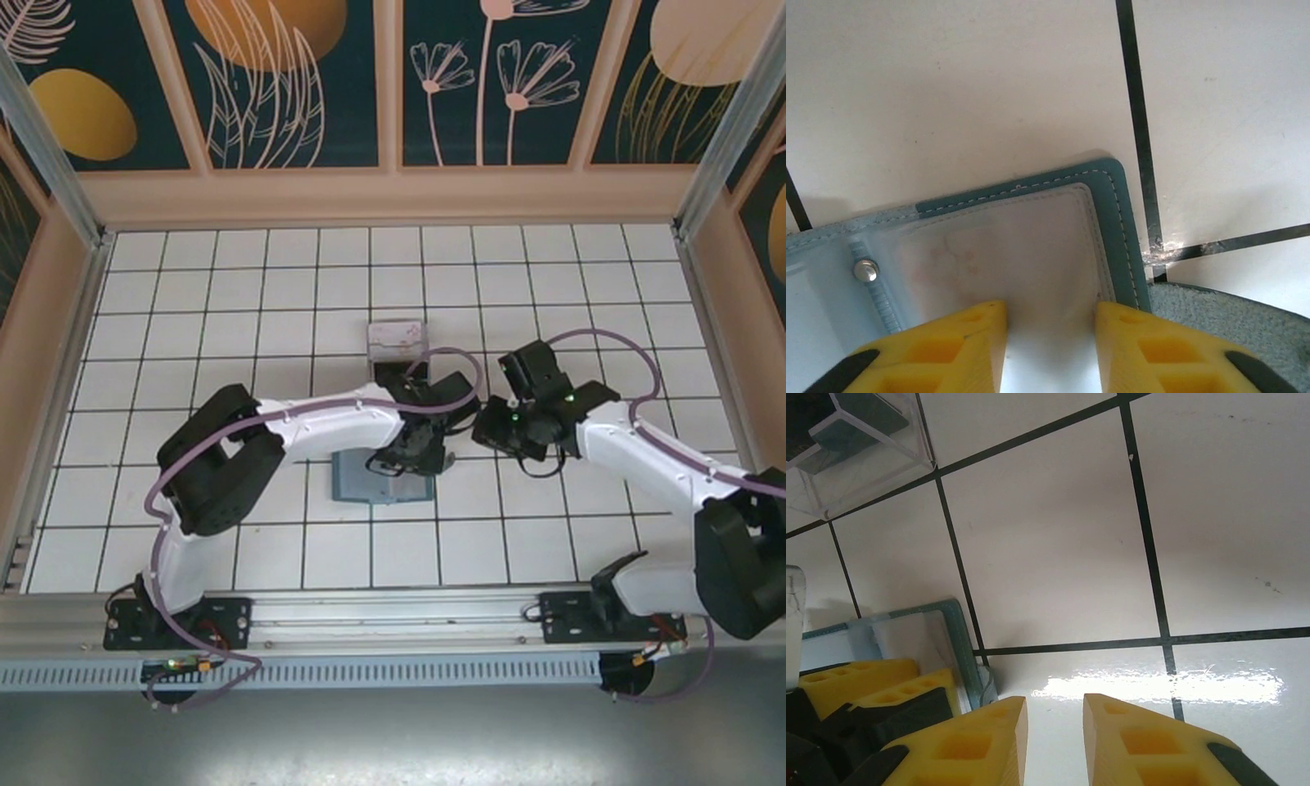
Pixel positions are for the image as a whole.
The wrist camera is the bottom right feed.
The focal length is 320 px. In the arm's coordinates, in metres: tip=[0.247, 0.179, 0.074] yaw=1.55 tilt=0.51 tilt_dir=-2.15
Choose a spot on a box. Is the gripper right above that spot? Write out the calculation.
Box: at (909, 438)
Going straight down, the gripper lands at: (1113, 641)
Error right in the image ≈ -0.108 m
Error up in the image ≈ 0.101 m
Image right, in the arm's axes = (cos(yaw), sin(yaw)) = (cos(1.55), sin(1.55)) = (0.021, 1.000)
Image up, in the arm's axes = (-sin(yaw), cos(yaw)) = (-1.000, 0.021)
Move = error right × image right + error up × image up = -0.108 × (0.021, 1.000) + 0.101 × (-1.000, 0.021) = (-0.103, -0.106) m
New position = tip + move = (0.247, 0.179) + (-0.103, -0.106) = (0.144, 0.073) m
Distance to move = √((-0.103)² + (-0.106)²) = 0.148 m
Lined up (within 0.02 m)? 0.148 ≥ 0.02, so no
